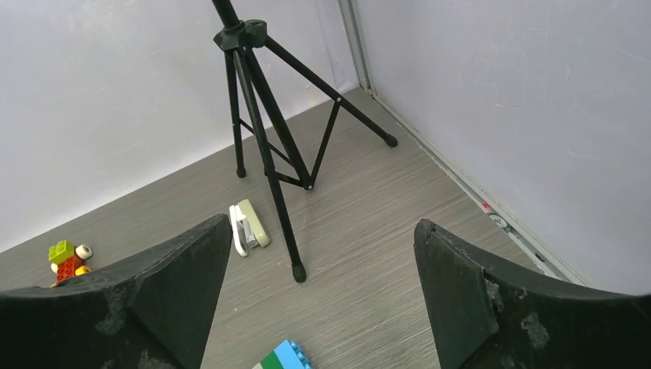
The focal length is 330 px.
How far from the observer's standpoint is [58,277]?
1.902 feet

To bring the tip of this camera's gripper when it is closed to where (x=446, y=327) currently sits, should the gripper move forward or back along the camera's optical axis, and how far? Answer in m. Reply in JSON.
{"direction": "back", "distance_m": 0.043}

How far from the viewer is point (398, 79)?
0.622 meters

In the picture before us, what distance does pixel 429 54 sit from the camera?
19.08 inches

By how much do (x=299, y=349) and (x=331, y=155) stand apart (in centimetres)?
35.3

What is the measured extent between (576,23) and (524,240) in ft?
0.834

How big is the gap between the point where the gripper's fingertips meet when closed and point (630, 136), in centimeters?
27.5

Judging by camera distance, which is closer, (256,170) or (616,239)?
(616,239)

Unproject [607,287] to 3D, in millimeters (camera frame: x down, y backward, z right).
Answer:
(107, -347, 296)

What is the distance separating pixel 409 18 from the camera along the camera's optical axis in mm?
491

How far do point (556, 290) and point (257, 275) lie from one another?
18.34 inches

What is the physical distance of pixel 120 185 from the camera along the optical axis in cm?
76.0

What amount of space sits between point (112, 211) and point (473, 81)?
0.740 metres

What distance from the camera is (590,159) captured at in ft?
1.000

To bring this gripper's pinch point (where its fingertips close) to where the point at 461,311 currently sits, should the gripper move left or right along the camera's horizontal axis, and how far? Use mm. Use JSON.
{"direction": "right", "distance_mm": 42}

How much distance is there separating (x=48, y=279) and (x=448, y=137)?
0.774 metres

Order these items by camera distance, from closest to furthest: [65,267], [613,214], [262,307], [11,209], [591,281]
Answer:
[613,214] → [591,281] → [262,307] → [65,267] → [11,209]

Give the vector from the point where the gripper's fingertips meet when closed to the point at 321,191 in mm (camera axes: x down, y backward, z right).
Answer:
(-8, -425, -8)

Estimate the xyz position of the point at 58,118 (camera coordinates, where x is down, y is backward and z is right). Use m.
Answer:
(-0.131, -0.642, -0.525)

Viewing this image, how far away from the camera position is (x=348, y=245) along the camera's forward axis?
482 mm

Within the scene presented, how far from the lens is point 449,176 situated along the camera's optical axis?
514mm

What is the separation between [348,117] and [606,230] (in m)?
0.479

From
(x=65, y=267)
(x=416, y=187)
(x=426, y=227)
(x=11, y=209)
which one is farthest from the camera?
(x=11, y=209)

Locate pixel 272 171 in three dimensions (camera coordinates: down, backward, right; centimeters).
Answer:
(-1.8, -41.7, -6.8)

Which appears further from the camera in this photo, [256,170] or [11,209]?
[11,209]

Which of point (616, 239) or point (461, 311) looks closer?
point (461, 311)

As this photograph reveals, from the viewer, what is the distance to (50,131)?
2.134ft
